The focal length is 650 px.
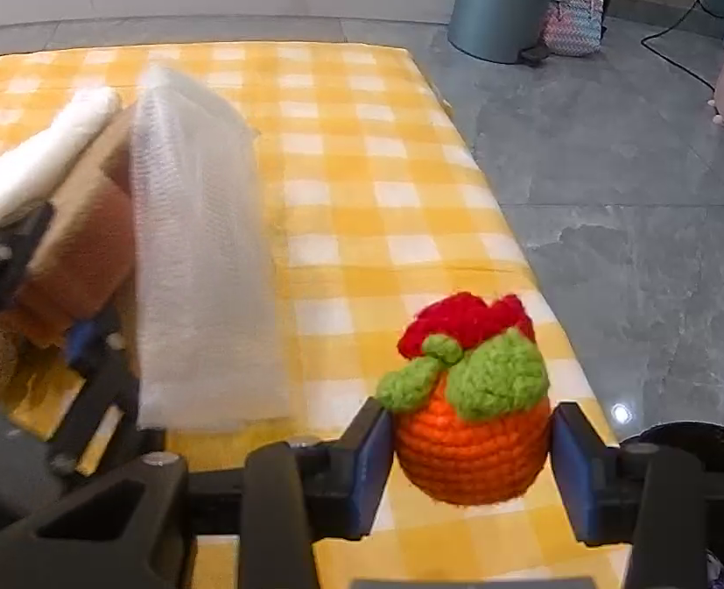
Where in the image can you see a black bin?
[712, 450]

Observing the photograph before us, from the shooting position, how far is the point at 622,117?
1.446 metres

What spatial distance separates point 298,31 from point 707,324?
3.914ft

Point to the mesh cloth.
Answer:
(195, 267)

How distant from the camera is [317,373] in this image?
32.2cm

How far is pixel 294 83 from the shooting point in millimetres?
527

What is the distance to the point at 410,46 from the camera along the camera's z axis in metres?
1.572

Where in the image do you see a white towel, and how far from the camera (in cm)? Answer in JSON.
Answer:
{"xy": [20, 170], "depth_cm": 26.5}

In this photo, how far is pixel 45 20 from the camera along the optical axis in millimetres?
1504

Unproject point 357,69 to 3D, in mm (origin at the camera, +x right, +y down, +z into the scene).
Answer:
(-8, -198, 560)

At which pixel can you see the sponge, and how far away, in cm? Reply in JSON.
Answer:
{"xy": [87, 231], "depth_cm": 23.0}

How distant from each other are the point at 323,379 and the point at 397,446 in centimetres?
19.8

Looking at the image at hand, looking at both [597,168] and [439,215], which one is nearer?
[439,215]

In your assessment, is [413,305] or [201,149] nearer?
[201,149]

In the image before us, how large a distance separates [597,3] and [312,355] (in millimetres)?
1689

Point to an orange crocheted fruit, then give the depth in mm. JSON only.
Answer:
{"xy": [473, 434], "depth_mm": 119}

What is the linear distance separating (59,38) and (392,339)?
1.511m

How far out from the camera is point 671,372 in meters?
0.881

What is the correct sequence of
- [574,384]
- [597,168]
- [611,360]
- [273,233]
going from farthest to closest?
1. [597,168]
2. [611,360]
3. [273,233]
4. [574,384]

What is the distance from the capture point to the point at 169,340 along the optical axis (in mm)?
229

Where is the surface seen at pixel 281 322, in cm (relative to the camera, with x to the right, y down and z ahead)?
(-4.2, 1.5, 34.4)

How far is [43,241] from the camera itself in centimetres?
22.4
